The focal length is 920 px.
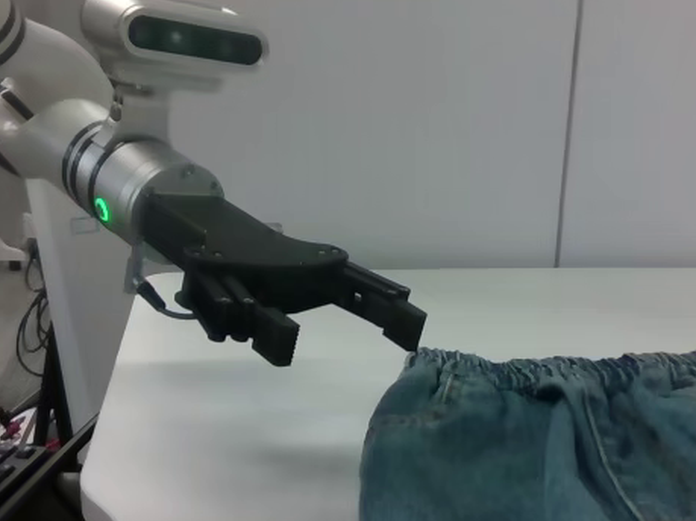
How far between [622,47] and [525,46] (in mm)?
89

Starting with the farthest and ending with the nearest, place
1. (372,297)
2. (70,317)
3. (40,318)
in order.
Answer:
(40,318)
(70,317)
(372,297)

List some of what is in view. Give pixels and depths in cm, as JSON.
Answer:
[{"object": "waistband", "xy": [586, 370], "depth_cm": 55.1}]

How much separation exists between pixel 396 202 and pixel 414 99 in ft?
0.330

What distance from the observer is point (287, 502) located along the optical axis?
1.488 ft

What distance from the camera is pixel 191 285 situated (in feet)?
1.384

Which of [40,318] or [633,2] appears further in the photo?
[40,318]

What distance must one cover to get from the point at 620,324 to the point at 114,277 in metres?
1.193

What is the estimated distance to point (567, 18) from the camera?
838 mm

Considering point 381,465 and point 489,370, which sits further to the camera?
point 489,370

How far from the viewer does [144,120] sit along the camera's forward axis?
531 millimetres

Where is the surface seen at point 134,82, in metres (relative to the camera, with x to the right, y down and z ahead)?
(-0.120, -0.100, 0.520)

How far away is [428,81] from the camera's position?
85.4cm

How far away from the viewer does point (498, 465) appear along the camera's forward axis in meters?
0.472

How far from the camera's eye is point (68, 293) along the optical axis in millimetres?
1737

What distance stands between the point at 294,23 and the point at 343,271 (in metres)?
0.449

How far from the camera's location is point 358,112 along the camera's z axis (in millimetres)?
862

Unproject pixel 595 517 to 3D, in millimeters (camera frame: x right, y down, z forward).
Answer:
(97, 101, 359)
